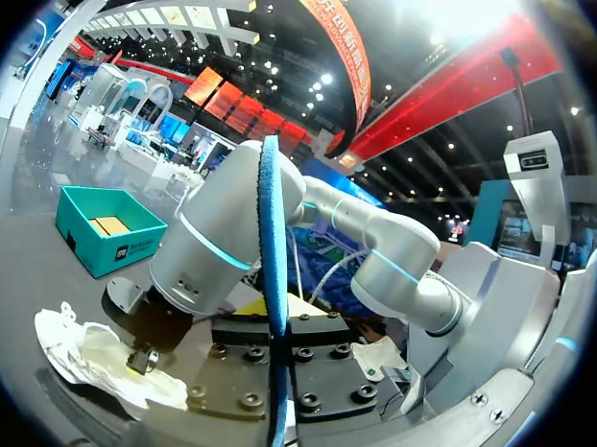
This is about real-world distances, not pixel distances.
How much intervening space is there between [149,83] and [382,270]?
6.70 meters

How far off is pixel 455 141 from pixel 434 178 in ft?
7.29

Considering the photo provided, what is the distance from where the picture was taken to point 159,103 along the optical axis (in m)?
4.04

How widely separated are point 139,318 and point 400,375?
1.30 m

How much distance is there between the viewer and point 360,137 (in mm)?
5692

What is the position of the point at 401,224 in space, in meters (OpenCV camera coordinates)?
(0.184, 0.003, 0.330)

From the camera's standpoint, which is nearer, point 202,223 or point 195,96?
point 202,223

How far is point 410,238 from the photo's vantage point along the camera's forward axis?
12.39 inches

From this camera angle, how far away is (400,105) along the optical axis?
370.5 centimetres

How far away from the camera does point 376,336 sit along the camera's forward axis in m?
2.83

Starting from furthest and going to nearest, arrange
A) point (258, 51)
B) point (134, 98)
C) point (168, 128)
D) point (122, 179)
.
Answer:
1. point (168, 128)
2. point (258, 51)
3. point (134, 98)
4. point (122, 179)

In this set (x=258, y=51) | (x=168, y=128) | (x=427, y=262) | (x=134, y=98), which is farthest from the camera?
(x=168, y=128)

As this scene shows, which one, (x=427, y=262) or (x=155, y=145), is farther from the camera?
(x=155, y=145)

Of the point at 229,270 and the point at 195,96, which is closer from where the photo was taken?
the point at 229,270

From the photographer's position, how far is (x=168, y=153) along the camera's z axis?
4.82m

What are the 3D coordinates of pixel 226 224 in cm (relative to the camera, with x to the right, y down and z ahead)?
(-6.4, 0.1, 17.3)

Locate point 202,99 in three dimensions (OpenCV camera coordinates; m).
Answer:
(-3.364, -4.404, 5.615)

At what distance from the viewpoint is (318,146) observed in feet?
22.92

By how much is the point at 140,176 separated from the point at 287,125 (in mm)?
5166

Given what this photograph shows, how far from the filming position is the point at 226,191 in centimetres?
17.7

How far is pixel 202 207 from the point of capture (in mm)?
175

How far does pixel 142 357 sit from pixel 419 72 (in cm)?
522.1

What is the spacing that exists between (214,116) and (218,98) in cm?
73.0
